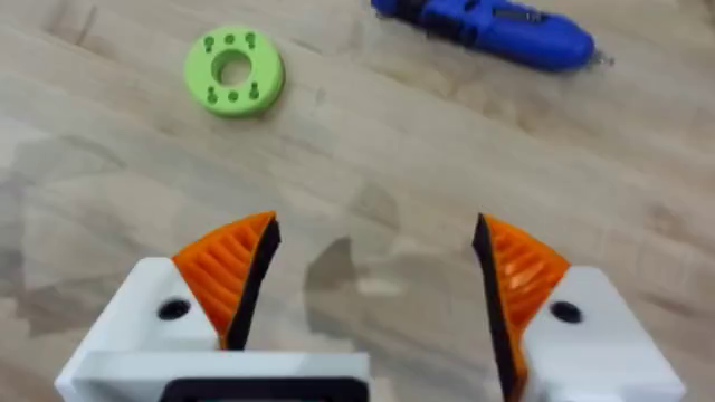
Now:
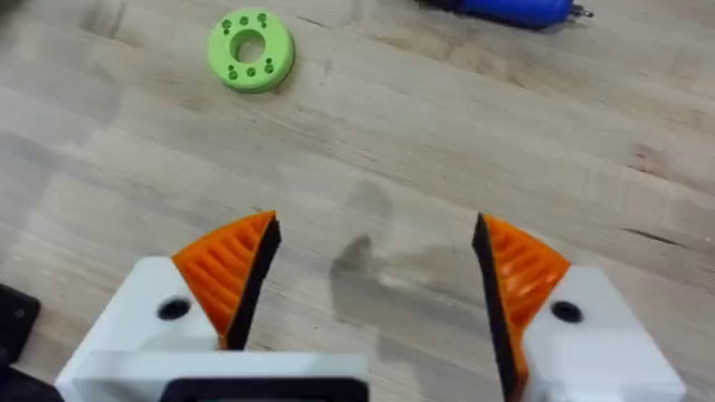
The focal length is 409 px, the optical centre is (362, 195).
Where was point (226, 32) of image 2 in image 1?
[208, 51]
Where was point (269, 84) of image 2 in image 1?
[253, 111]
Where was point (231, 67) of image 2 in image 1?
[211, 89]
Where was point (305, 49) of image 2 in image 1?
[296, 75]
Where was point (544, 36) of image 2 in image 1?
[558, 80]
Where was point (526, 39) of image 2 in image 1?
[538, 82]
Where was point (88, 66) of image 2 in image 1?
[49, 75]
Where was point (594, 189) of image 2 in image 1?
[606, 251]
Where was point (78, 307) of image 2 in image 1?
[9, 355]
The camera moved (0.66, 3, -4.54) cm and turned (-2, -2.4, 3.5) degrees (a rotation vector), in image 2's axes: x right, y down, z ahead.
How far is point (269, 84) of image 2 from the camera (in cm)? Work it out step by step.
Match in image 1: (253, 111)
Lens distortion: small
With the camera's turn undone = (253, 111) rotated by (2, 2.4, -3.5) degrees = (265, 103)
Shift in y = 103 − 84 = 19 px
Pixels from centre = 103 − 195 = -92 px
Depth = (focal length × move down − pixels from centre × move ahead) / shift = (409 × 3 − (-92) × (-4.54)) / 19 = (1227 − 417.68) / 19 = 809.32 / 19 = 42.6 cm
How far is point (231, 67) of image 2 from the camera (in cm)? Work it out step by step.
Match in image 1: (211, 89)
Lens distortion: small
With the camera's turn undone = (211, 89) rotated by (2, 2.4, -3.5) degrees = (222, 84)
Shift in y = 84 − 67 = 17 px
Pixels from centre = 84 − 195 = -111 px
Depth = (focal length × move down − pixels from centre × move ahead) / shift = (409 × 3 − (-111) × (-4.54)) / 17 = (1227 − 503.94) / 17 = 723.06 / 17 = 42.5 cm
